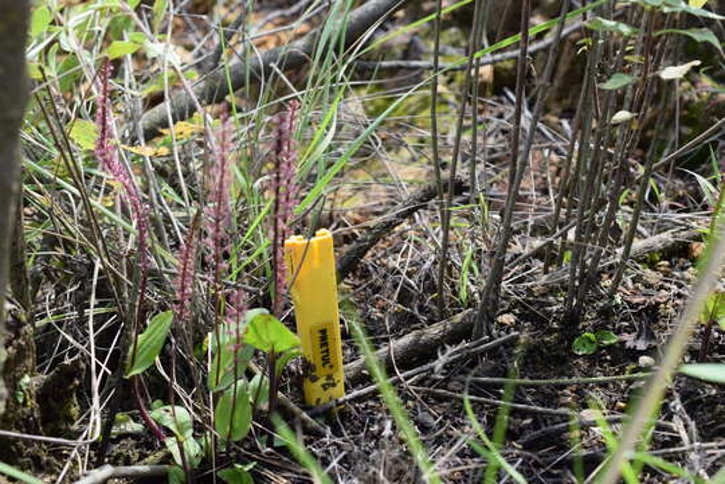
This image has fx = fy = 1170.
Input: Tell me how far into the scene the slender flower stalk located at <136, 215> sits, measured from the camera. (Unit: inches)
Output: Around 27.8 inches
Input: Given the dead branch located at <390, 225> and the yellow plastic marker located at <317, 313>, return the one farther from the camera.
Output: The dead branch
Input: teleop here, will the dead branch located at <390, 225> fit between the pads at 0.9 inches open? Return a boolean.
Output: True
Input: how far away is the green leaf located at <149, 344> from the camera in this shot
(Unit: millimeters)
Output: Around 690 millimeters
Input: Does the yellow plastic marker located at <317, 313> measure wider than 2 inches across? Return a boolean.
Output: False
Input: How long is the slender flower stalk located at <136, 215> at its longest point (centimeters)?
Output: Around 21.5 centimeters
